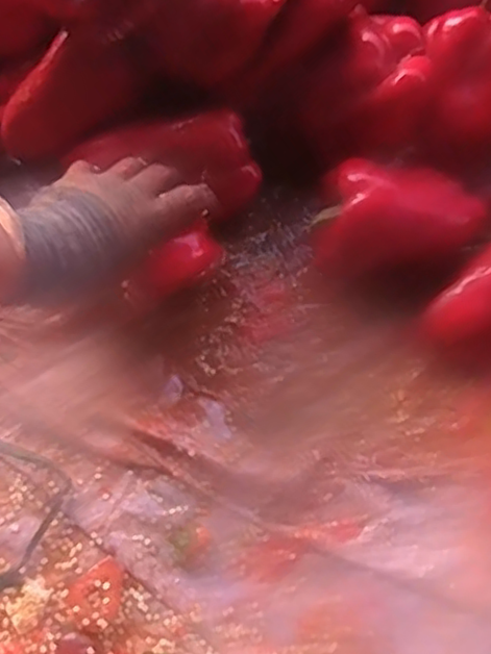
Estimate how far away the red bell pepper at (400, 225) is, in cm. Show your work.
Endpoints: (316, 218), (486, 218)
Actual size ≈ 12.9 cm
Size in pixels = 486 - 316 = 170 px
Focal length ≈ 670 px
Distance = focal length · actual size / size in pixels = 670 · 12.9 / 170 = 50.8 cm
